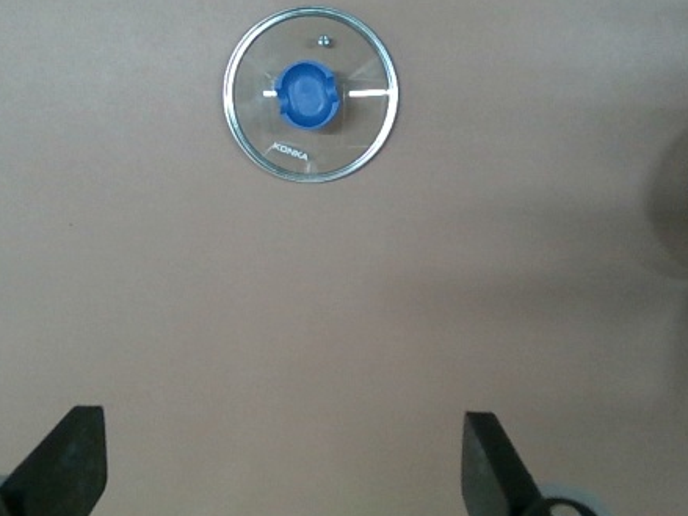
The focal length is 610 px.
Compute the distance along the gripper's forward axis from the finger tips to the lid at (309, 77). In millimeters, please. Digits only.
401
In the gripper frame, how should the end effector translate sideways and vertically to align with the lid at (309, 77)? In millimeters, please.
3 to the left; 154 up
